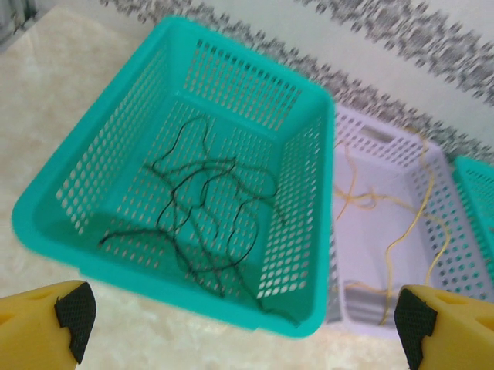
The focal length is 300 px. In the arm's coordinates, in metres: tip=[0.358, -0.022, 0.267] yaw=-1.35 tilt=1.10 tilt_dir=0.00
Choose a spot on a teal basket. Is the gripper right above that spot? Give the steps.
Teal basket: at (249, 109)
Spot straight below the gripper: (136, 360)
Gap right in the picture ≈ 0.097 m
Gap up in the picture ≈ 0.347 m
Picture right, in the arm's axes = (cos(yaw), sin(yaw)) = (cos(-1.35), sin(-1.35)) = (0.219, -0.976)
Picture up, in the arm's axes = (-sin(yaw), cos(yaw)) = (0.976, 0.219)
Move = gap right × picture right + gap up × picture up = 0.097 × (0.219, -0.976) + 0.347 × (0.976, 0.219) = (0.360, -0.019) m
New position = tip + move = (0.358, -0.022) + (0.360, -0.019) = (0.718, -0.041) m
Distance to move = √(0.360² + (-0.019)²) = 0.361 m
Lined up (within 0.02 m)? 0.361 ≥ 0.02, so no
